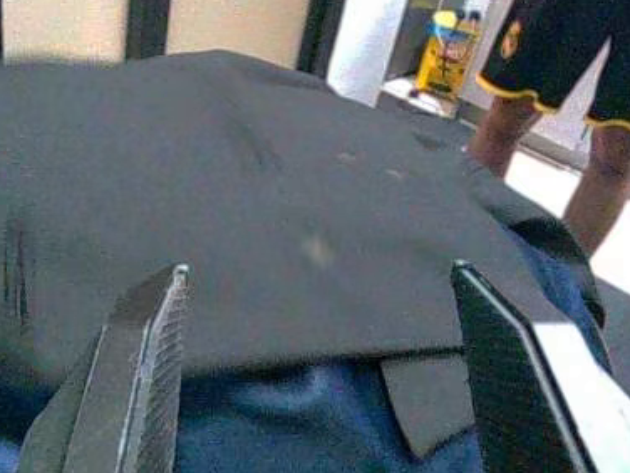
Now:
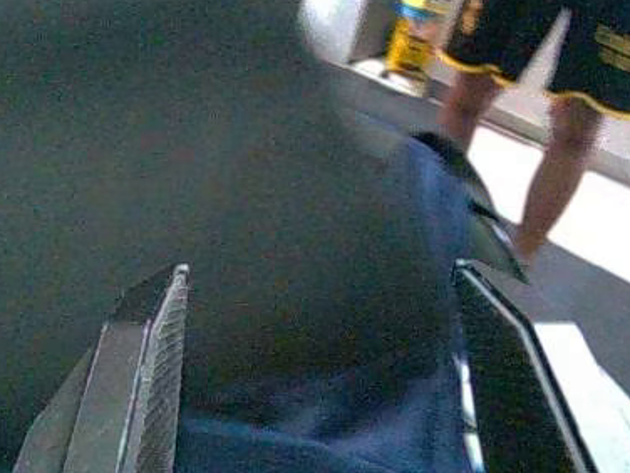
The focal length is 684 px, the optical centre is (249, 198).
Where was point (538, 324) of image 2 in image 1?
on the gripper
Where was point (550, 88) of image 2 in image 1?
[590, 114]
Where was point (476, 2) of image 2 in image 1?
[515, 26]
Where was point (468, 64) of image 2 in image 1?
[506, 89]
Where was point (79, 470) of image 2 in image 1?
on the gripper
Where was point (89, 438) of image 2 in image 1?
on the gripper
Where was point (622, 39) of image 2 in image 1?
out of view
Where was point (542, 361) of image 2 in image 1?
on the gripper
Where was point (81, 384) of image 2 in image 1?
on the gripper
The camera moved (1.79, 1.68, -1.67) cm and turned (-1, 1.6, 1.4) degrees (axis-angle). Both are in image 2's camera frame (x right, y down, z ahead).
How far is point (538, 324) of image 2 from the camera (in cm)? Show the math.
Same point in image 1: it moves with the camera, so can't triangulate
Depth ~ 8.5 cm
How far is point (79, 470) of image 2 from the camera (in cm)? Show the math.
Same point in image 1: it moves with the camera, so can't triangulate
Depth ~ 7.0 cm
